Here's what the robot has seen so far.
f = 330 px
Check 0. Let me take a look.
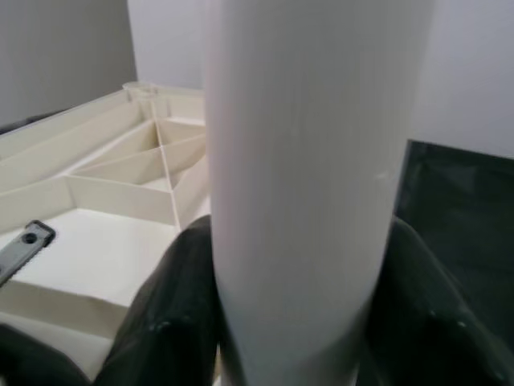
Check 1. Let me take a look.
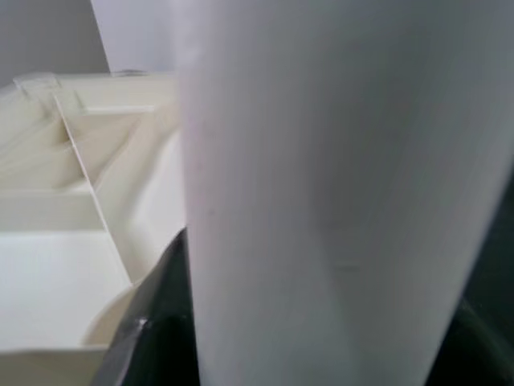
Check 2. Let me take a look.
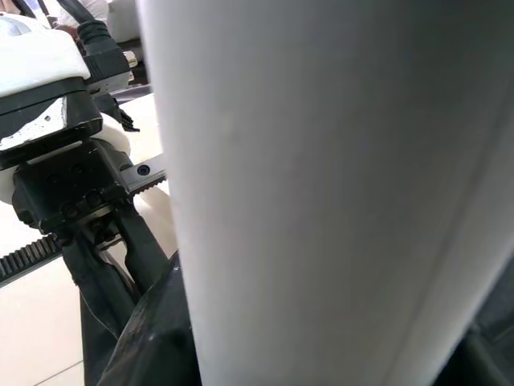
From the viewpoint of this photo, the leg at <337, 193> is 4.6 centimetres away.
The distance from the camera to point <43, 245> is 14.0 centimetres.
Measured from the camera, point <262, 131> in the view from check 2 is 4.5 centimetres away.
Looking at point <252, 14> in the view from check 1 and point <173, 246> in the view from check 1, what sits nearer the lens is point <252, 14> in the view from check 1.
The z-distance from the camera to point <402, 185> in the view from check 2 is 4.4 centimetres.
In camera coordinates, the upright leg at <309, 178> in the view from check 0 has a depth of 5.2 centimetres.
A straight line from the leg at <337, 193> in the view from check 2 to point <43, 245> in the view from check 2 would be 14.2 centimetres long.
